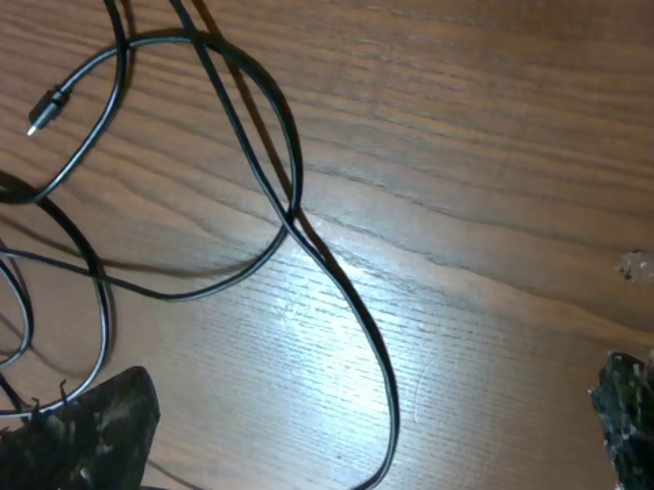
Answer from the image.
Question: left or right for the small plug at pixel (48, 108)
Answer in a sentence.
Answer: Relative to the end effector, the small plug at pixel (48, 108) falls on the left.

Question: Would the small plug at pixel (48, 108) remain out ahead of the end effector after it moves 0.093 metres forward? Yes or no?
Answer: Yes.

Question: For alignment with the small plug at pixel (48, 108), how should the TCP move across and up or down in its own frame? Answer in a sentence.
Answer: The sideways and vertical offset from the gripper's axis to the small plug at pixel (48, 108) is 0.175 metres left and 0.039 metres up.

